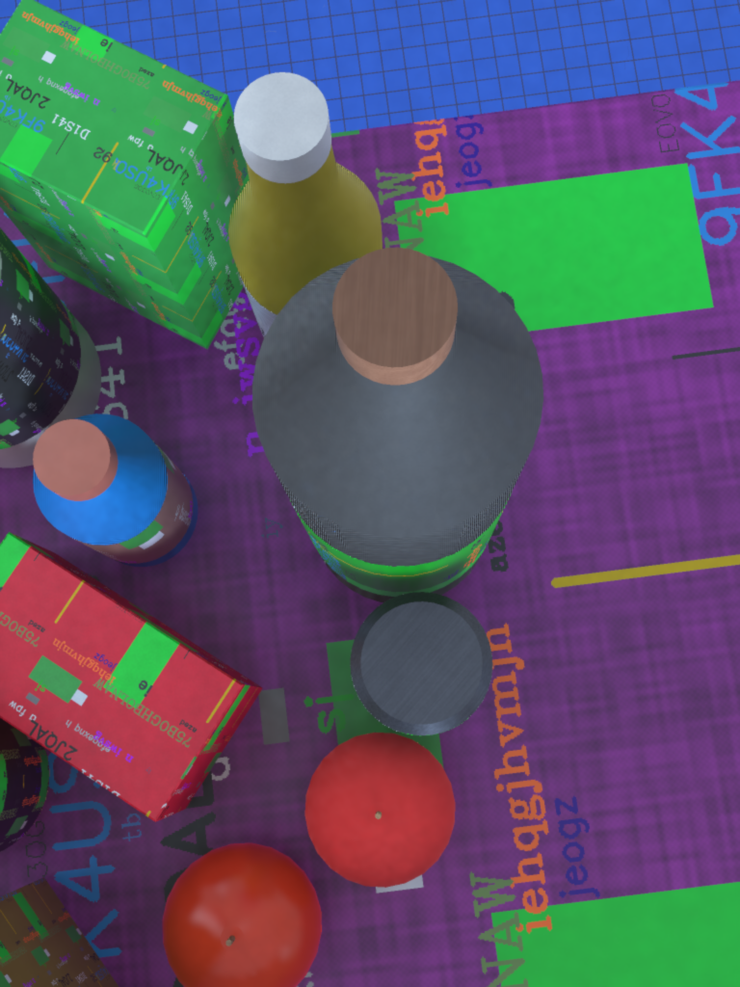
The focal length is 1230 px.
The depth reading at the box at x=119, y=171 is 474 millimeters.
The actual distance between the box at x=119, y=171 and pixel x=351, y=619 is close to 236 millimeters.
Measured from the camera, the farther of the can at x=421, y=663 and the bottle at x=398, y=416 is the can.
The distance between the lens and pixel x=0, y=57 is 484 millimeters.
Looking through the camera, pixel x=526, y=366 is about 361 millimeters away.
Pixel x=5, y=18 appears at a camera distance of 1455 millimeters.
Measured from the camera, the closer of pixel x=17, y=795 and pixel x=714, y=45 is pixel x=17, y=795.
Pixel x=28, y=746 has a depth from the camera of 558 millimeters.
